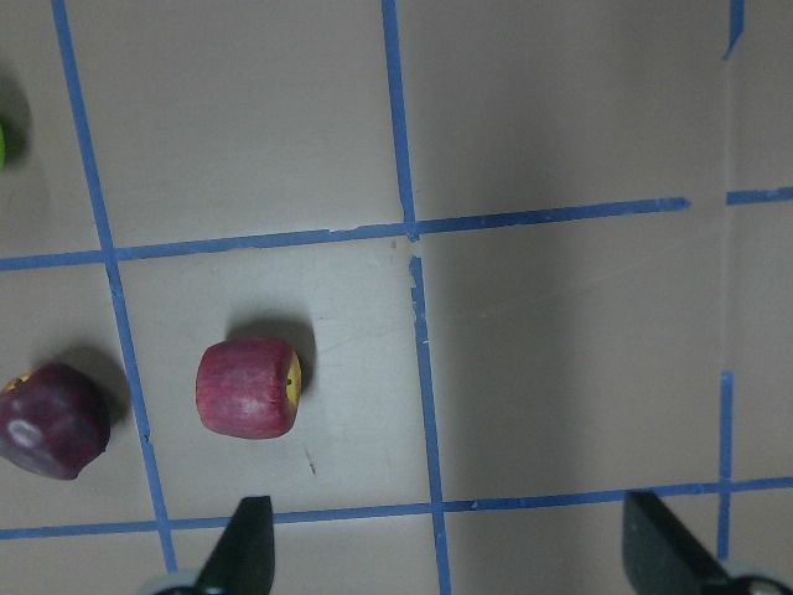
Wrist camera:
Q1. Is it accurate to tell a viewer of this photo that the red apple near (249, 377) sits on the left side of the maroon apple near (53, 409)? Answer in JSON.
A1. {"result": "no"}

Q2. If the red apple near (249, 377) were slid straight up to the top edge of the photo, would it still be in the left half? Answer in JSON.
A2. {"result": "yes"}

